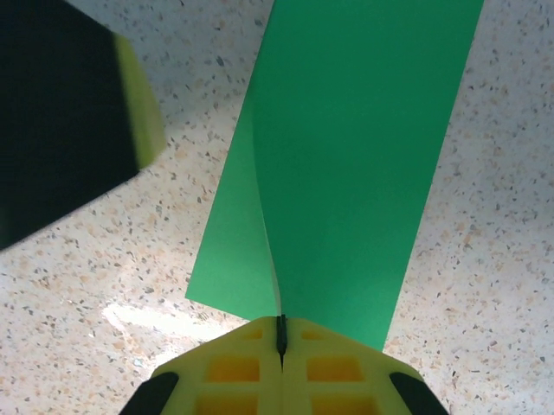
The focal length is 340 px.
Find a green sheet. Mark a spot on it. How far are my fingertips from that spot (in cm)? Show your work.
Where the fingertips would meet: at (283, 336), depth ≈ 9.3 cm
Green sheet: at (330, 169), depth ≈ 16.5 cm
Forward = object depth - fingertip depth = 16.5 - 9.3 = 7.2 cm
Right of the fingertips ≈ 2.4 cm
Down from the fingertips ≈ -5.5 cm
Straight-line distance = √(forward² + right² + down²) = √(7.2² + 2.4² + (-5.5)²) = 9.4 cm
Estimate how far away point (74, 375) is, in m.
0.174
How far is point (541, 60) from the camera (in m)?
0.164
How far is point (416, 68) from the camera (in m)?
0.163
